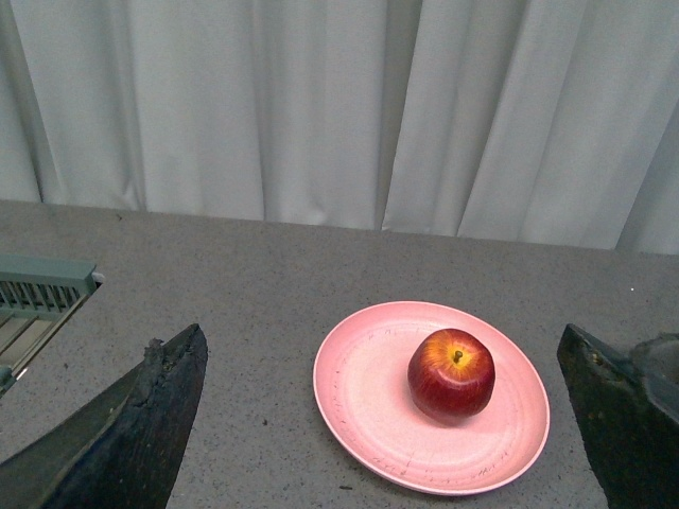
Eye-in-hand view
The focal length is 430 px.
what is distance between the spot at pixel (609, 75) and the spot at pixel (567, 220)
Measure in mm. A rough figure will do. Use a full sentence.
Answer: The estimated distance from the spot at pixel (567, 220) to the spot at pixel (609, 75) is 220 mm.
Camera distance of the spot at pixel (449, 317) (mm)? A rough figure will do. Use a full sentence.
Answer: The scene depth at the spot at pixel (449, 317) is 502 mm.
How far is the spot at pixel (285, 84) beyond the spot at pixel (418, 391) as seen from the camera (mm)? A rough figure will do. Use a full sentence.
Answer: The distance from the camera to the spot at pixel (285, 84) exceeds that to the spot at pixel (418, 391) by 232 mm.
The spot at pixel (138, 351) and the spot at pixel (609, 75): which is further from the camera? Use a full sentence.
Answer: Measured from the camera, the farther of the spot at pixel (138, 351) and the spot at pixel (609, 75) is the spot at pixel (609, 75).
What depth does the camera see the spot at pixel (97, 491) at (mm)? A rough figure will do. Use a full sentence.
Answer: Measured from the camera, the spot at pixel (97, 491) is 62 mm away.
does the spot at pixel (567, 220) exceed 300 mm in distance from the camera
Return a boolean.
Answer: true
